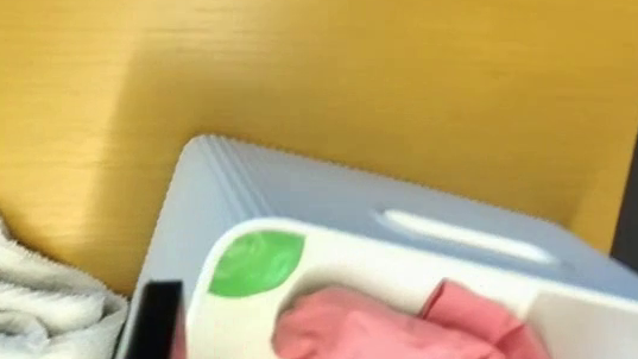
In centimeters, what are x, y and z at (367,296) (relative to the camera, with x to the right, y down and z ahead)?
(3.0, 7.5, 55.1)

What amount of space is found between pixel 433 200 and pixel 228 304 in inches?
5.33

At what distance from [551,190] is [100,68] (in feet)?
0.960

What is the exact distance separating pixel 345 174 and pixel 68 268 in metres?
0.171

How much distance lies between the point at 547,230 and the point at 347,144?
129mm

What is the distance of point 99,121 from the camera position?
1.589 ft

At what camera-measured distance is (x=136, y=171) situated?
49.9 cm

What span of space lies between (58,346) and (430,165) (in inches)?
9.67

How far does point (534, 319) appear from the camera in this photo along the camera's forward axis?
58.3cm

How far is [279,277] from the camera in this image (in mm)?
517

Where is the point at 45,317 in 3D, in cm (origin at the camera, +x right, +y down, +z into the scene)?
(-15.3, 7.8, 47.9)

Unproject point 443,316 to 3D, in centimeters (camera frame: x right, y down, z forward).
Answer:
(7.9, 8.8, 55.9)

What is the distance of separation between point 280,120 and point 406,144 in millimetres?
80

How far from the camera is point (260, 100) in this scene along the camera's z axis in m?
0.503

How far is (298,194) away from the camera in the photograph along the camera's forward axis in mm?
412

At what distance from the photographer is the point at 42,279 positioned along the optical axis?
1.606ft

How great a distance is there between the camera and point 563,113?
55.2 centimetres

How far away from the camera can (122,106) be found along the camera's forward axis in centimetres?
48.5
